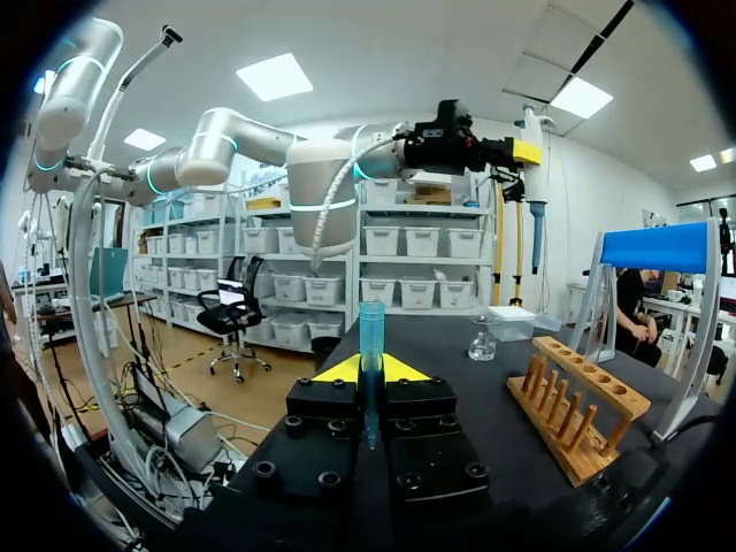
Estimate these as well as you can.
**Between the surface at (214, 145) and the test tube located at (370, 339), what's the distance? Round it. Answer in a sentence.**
I'd say 0.5 meters.

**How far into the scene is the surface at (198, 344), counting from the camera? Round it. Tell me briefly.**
2.0 meters from the camera.

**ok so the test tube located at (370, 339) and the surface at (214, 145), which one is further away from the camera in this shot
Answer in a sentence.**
The surface at (214, 145) lies farther out.

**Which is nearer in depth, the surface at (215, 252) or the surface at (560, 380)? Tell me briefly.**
The surface at (560, 380), I think.

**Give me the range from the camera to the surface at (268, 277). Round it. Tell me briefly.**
Looks like 2.1 meters.

